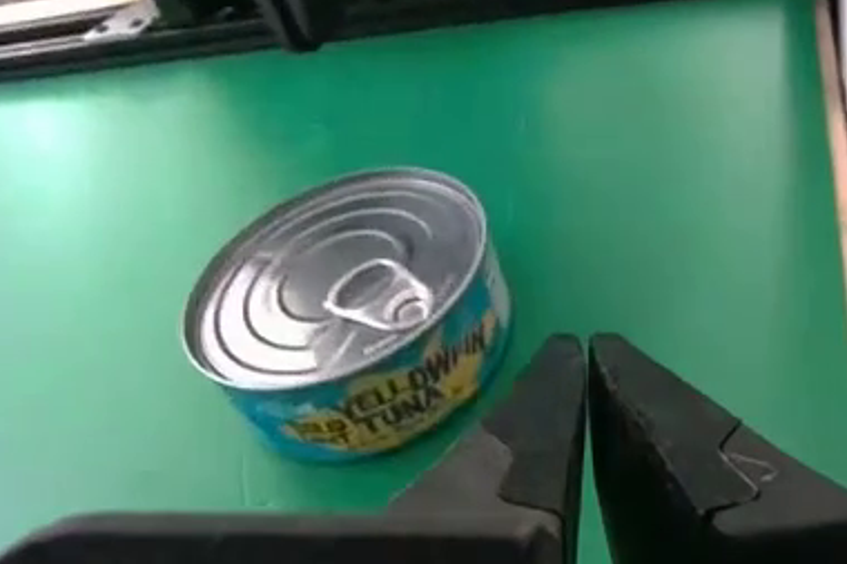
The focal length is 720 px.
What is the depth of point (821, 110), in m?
0.250
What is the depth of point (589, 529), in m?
0.151
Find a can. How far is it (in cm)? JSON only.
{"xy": [351, 306], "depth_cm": 18.1}
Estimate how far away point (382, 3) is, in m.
0.388
